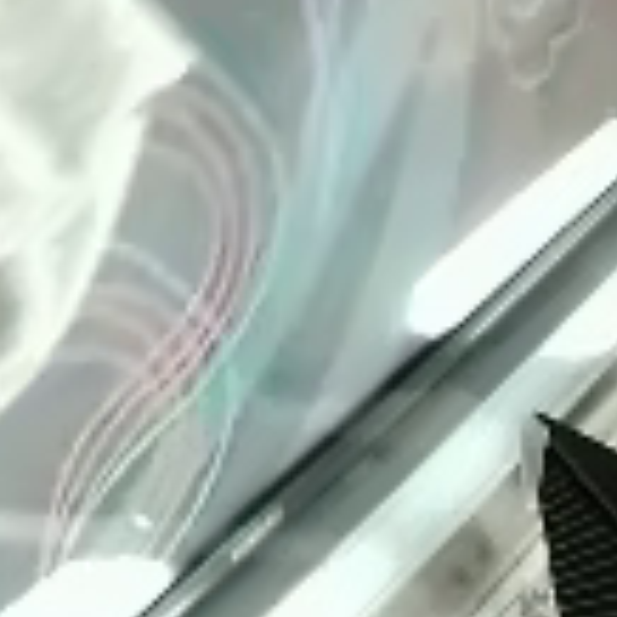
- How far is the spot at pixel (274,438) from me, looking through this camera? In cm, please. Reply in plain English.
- Depth: 54.2 centimetres.
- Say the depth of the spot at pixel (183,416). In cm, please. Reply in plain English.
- The camera is 50.2 centimetres from the spot at pixel (183,416).
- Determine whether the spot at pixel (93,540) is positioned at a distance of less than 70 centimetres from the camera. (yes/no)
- Yes
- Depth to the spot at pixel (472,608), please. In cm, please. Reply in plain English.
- I'd say 62.5 centimetres.
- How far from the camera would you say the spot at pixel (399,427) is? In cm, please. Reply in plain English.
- Depth: 58.7 centimetres.
